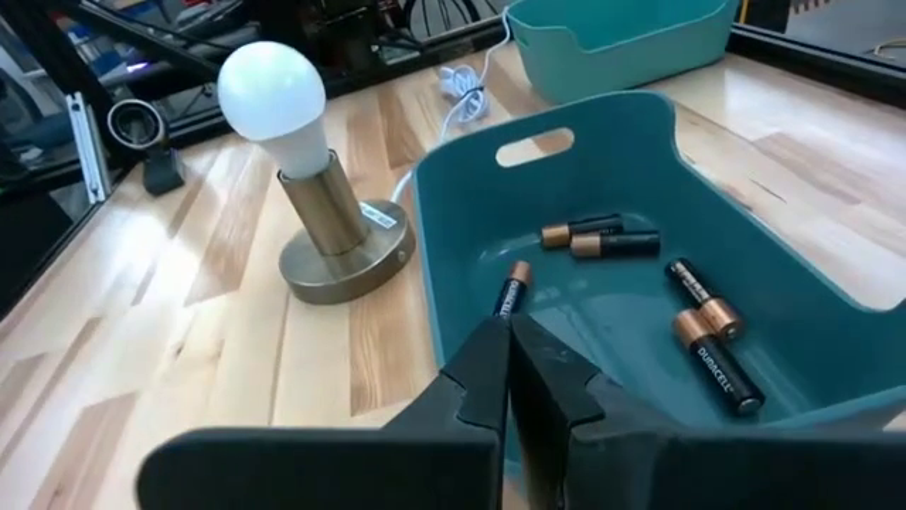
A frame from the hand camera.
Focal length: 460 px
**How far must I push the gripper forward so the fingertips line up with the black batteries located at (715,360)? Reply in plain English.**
Along the gripper's pointing direction, the black batteries located at (715,360) lies ahead of the fingertips by 0.070 metres.

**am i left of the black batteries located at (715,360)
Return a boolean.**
true

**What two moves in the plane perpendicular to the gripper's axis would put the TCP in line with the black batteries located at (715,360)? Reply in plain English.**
The in-plane displacement from the gripper axis to the black batteries located at (715,360) amounts to 0.098 metres right and 0.054 metres down.

